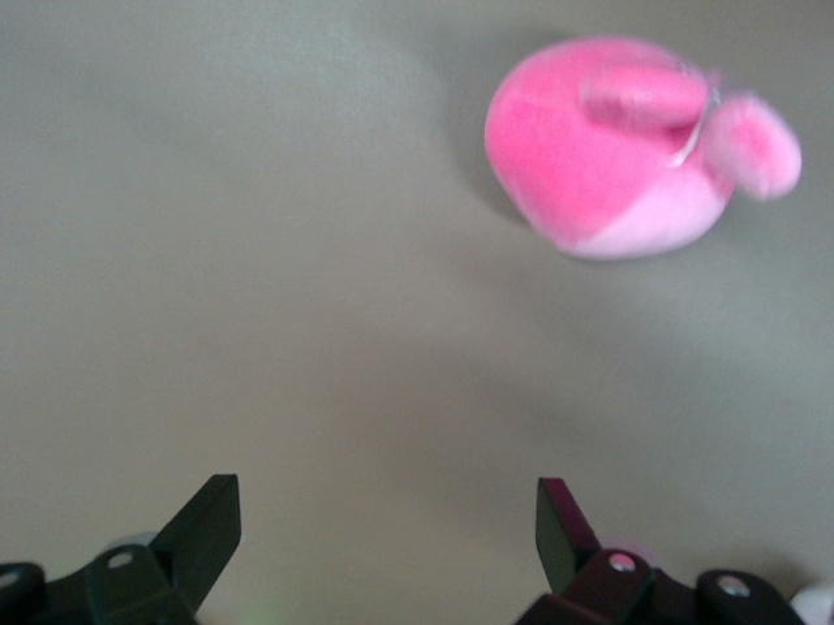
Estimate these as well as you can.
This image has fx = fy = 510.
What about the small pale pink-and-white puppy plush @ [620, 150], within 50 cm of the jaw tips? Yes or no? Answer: Yes
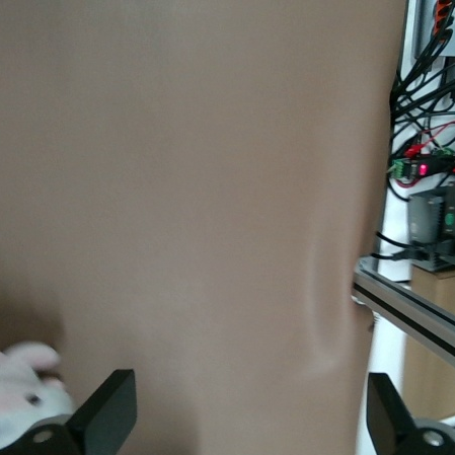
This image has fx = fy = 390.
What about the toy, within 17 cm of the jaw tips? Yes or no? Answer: No
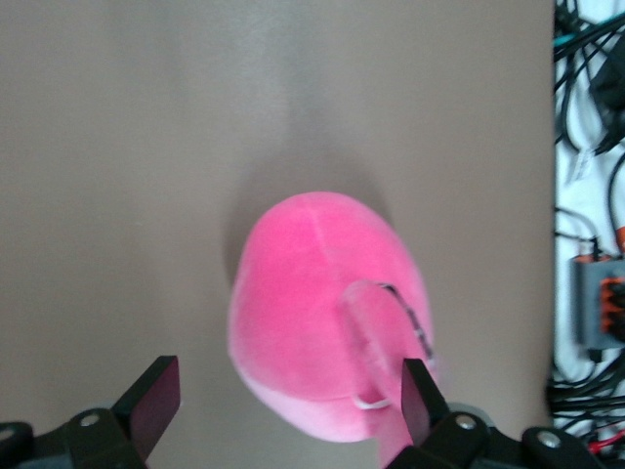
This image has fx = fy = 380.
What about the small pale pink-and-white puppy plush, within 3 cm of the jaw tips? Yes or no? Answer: No
